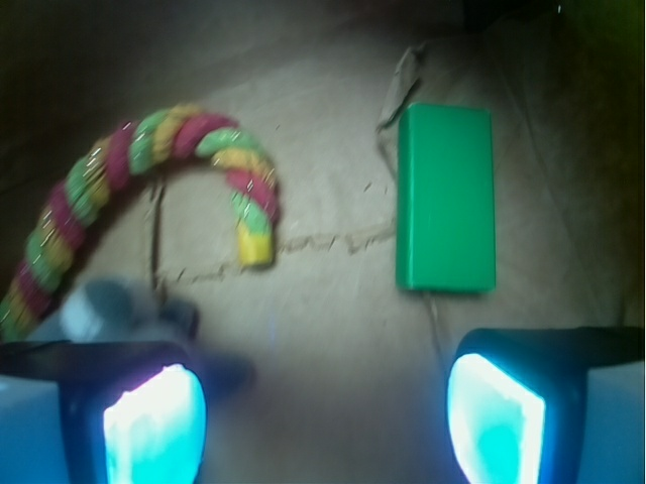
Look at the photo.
<question>what is distance of the green block at (x=446, y=198) to the camera
No need to be exact.</question>
<answer>105 millimeters</answer>
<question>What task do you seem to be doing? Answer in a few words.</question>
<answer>Reaching to pick up an object</answer>
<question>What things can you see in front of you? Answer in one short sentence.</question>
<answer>I can see a twisted multicoloured rope with a curved end, a green rectangular block, a blurry grey-blue object, and my two gripper fingers over a worn, creased brown surface.</answer>
<question>What's the camera's distance to the spot at (x=182, y=75)? No need to be exact.</question>
<answer>133 millimeters</answer>
<question>Based on this photo, what's the distance between the green block at (x=446, y=198) and the spot at (x=93, y=268)? No need to be exact.</question>
<answer>140 millimeters</answer>
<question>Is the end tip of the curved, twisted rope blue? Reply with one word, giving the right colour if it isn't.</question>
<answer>Yellow</answer>
